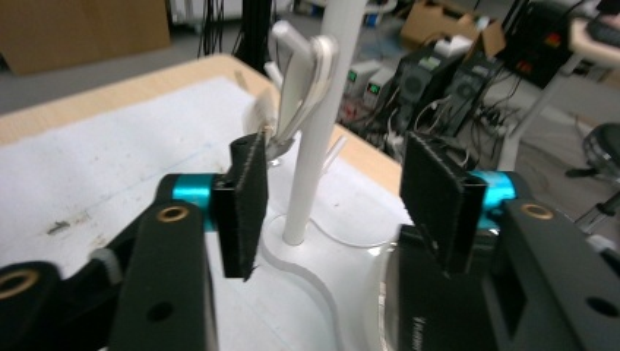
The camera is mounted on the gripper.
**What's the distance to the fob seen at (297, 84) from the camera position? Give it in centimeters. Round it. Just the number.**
16

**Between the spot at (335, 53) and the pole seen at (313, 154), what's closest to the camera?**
spot at (335, 53)

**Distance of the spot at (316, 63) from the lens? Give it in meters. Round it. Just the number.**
0.15

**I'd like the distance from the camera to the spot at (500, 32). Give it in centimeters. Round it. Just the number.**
226

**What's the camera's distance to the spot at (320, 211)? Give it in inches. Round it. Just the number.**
14

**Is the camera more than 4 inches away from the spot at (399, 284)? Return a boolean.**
True

